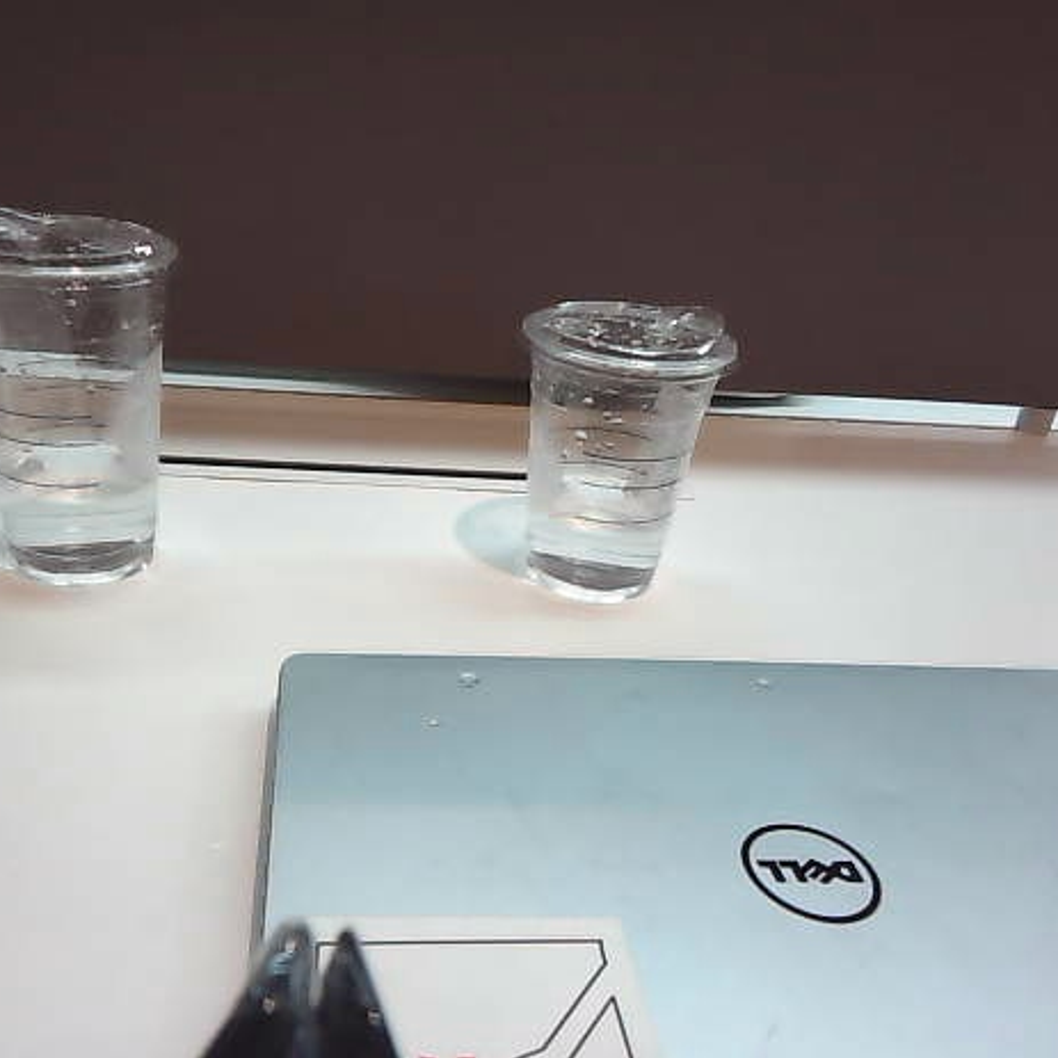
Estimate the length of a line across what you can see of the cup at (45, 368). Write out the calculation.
Physical span ≈ 15.9 cm
Opposite edges: (31, 575), (57, 215)
Span in pixels = sqrt((57 - 31)^2 + (575 - 215)^2) = 361 px
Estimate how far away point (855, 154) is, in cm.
66.4
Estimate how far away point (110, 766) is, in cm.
36.4
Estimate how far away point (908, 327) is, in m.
0.723
